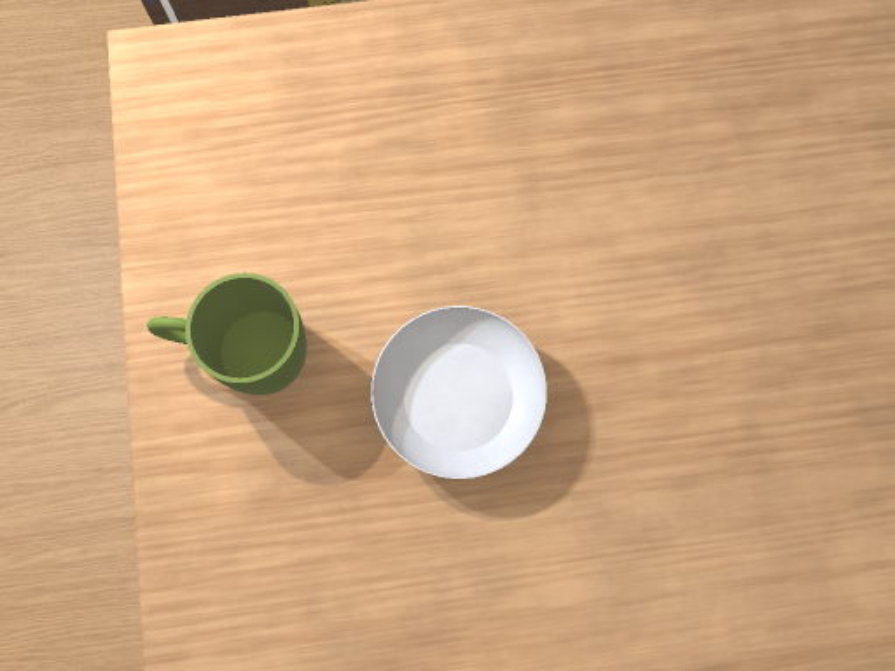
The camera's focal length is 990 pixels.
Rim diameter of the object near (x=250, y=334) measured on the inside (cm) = 7.7 cm
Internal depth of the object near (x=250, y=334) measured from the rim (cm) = 7.9 cm
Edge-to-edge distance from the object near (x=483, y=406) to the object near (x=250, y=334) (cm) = 5.7 cm
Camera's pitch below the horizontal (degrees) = 76°
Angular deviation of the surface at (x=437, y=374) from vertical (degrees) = 90°
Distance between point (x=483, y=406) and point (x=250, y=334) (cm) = 20.1 cm
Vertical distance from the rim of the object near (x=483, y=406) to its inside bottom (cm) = 2.7 cm
